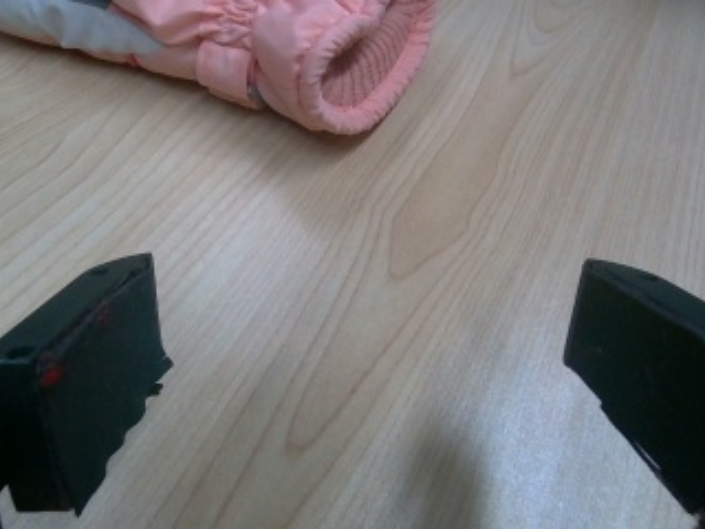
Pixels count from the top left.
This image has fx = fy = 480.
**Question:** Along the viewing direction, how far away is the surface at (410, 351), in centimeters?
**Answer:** roughly 13.4 centimeters

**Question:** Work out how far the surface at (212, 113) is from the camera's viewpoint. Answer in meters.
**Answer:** roughly 0.184 meters

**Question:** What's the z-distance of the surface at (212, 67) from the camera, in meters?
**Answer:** roughly 0.166 meters

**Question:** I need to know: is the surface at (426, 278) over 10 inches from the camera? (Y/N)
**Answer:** N

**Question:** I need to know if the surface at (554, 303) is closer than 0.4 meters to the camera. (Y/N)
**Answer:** Y

